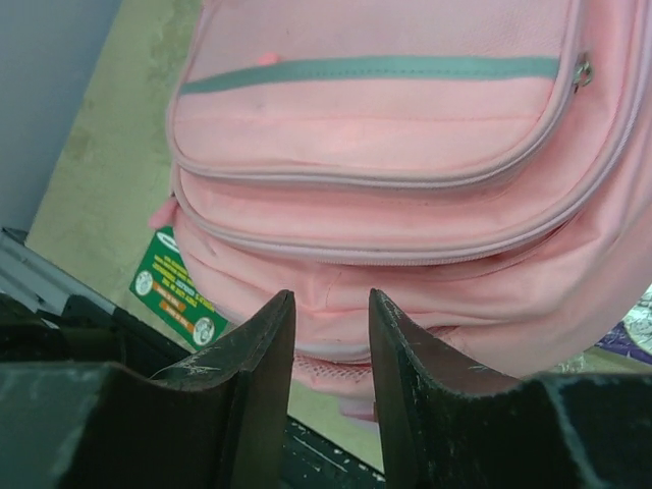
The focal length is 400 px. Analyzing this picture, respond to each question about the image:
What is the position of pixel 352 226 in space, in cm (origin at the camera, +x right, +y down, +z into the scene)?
(0.9, -1.2, 19.3)

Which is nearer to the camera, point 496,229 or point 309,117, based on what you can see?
point 496,229

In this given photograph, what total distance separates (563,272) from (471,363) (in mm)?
111

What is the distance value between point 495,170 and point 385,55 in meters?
0.083

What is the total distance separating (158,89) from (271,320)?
448 millimetres

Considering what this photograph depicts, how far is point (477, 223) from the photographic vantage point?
17.1cm

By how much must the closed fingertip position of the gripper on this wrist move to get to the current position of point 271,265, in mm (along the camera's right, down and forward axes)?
(-34, -10, 75)

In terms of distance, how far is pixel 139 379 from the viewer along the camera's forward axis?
3.9cm

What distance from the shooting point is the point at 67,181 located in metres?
0.507

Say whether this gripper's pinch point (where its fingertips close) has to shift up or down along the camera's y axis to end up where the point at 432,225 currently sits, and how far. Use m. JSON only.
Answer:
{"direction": "up", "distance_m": 0.029}

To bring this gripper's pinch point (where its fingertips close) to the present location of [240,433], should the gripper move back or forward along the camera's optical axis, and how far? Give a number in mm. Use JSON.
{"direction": "back", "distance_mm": 85}

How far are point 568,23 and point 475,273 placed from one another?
109 mm

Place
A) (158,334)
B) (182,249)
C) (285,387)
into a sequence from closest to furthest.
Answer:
1. (285,387)
2. (182,249)
3. (158,334)

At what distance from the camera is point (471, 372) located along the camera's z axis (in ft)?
0.242

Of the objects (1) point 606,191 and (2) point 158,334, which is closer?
(1) point 606,191

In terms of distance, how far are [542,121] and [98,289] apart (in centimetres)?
45.8

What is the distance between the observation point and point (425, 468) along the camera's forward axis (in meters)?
0.065

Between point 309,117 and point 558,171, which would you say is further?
point 309,117

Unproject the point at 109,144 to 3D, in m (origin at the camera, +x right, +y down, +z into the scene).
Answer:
(-0.273, -0.130, 0.482)

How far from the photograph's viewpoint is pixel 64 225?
492mm

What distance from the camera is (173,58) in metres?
0.459

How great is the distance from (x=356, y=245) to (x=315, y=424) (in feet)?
0.583

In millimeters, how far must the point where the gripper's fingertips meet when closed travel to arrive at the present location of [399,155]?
74

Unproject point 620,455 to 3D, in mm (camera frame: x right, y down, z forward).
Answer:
(21, 15, 29)

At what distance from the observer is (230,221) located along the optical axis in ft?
0.743

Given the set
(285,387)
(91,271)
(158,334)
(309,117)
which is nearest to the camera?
(285,387)

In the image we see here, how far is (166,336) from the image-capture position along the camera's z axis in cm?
38.3
